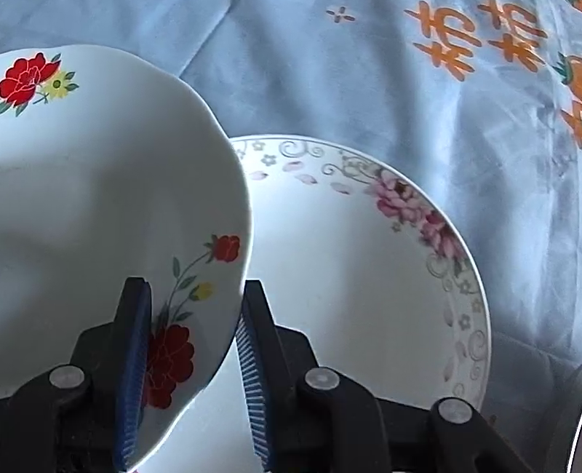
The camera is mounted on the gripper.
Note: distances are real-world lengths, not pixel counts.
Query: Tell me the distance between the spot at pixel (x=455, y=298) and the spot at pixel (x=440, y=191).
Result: 8 centimeters
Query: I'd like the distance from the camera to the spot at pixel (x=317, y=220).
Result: 21 centimeters
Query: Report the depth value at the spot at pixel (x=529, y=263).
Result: 23 centimeters
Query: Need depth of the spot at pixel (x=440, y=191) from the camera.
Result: 24 centimeters
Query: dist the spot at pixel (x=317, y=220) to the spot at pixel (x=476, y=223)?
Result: 10 centimeters
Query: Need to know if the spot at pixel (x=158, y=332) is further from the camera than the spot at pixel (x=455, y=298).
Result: No
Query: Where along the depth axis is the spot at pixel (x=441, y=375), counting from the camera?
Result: 17 centimeters
